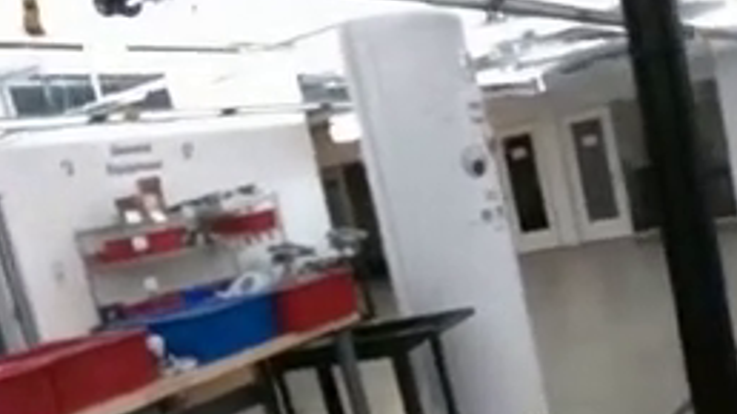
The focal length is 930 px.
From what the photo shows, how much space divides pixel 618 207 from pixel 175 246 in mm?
2648

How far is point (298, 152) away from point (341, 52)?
1.063 meters

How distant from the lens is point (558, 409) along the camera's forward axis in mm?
5324

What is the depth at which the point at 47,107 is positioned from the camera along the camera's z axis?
597.2 centimetres

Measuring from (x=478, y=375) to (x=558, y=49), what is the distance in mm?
1910

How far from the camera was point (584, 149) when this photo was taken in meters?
5.296

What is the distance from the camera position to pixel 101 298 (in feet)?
19.276

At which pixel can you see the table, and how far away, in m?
[158,392], 3.503 m

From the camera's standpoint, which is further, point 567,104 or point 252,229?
point 252,229

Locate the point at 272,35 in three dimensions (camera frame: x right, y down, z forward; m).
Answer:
(-0.532, -1.014, 5.956)

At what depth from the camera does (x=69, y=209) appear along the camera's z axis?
5933mm

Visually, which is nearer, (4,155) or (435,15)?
(435,15)

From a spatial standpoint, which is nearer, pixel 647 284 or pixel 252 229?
pixel 647 284

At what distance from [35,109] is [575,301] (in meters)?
3.343

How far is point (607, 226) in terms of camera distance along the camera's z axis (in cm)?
532.2

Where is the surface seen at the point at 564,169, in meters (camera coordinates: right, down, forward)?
(1.133, -0.219, 5.311)

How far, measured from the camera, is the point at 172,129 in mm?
5998

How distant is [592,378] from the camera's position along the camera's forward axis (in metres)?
5.388
